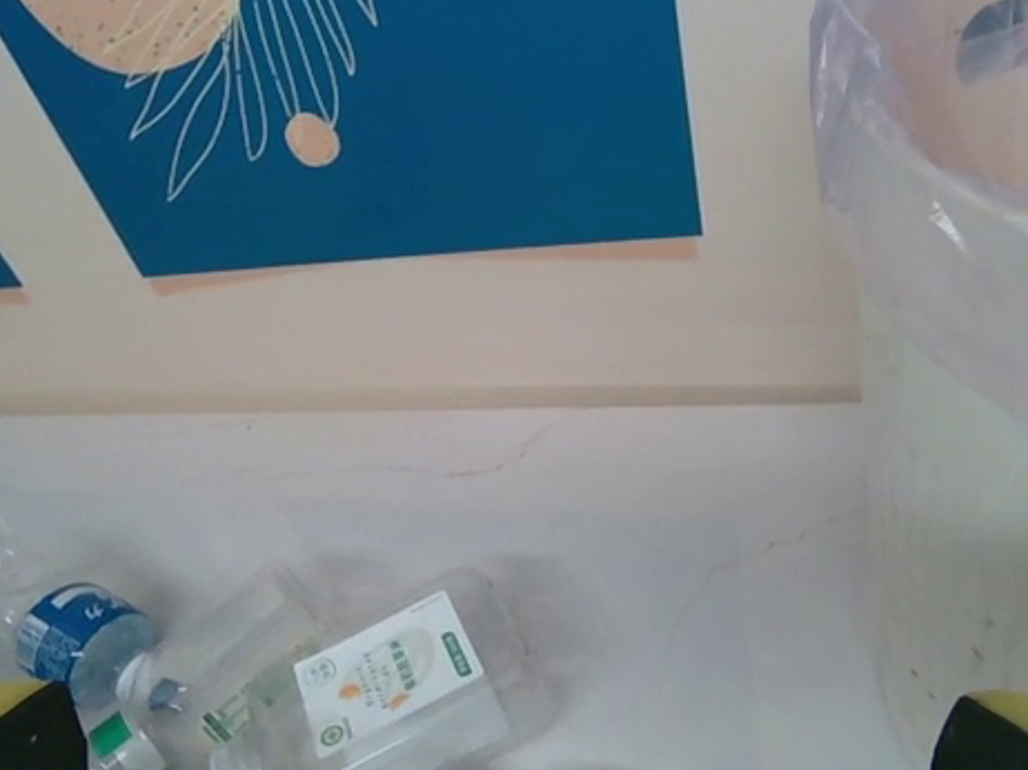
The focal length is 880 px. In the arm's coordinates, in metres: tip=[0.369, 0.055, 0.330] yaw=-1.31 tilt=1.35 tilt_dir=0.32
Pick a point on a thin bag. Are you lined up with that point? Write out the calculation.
Thin bag: at (944, 216)
Going straight down, the gripper lands: below the image
Error right in the image ≈ 0.087 m
Error up in the image ≈ 0.111 m
Image right, in the arm's axes = (cos(yaw), sin(yaw)) = (cos(-1.31), sin(-1.31)) = (0.258, -0.966)
Image up, in the arm's axes = (-sin(yaw), cos(yaw)) = (0.966, 0.258)
Move = error right × image right + error up × image up = 0.087 × (0.258, -0.966) + 0.111 × (0.966, 0.258) = (0.130, -0.055) m
New position = tip + move = (0.369, 0.055) + (0.130, -0.055) = (0.499, 0.000) m
Distance to move = √(0.130² + (-0.055)²) = 0.141 m
Lined up (within 0.02 m)? 0.141 ≥ 0.02, so no
